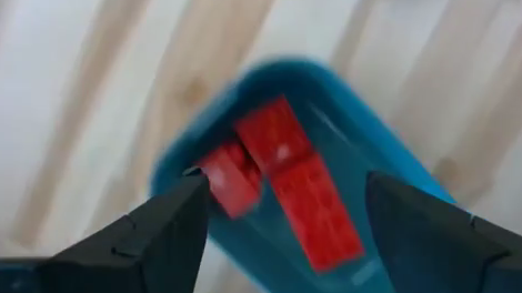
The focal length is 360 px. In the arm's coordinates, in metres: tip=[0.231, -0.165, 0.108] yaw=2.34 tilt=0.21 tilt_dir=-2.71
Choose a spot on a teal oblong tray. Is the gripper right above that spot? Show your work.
Teal oblong tray: at (365, 280)
Spot straight below the gripper: (267, 139)
Offset right in the picture ≈ 0.059 m
Offset up in the picture ≈ -0.086 m
Picture right, in the arm's axes = (cos(yaw), sin(yaw)) = (cos(2.34), sin(2.34)) = (-0.696, 0.718)
Picture up, in the arm's axes = (-sin(yaw), cos(yaw)) = (-0.718, -0.696)
Move = offset right × picture right + offset up × picture up = 0.059 × (-0.696, 0.718) + (-0.086) × (-0.718, -0.696) = (0.021, 0.102) m
New position = tip + move = (0.231, -0.165) + (0.021, 0.102) = (0.252, -0.063) m
Length of the move = √(0.021² + 0.102²) = 0.104 m
Lined up (within 0.02 m)? 0.104 ≥ 0.02, so no
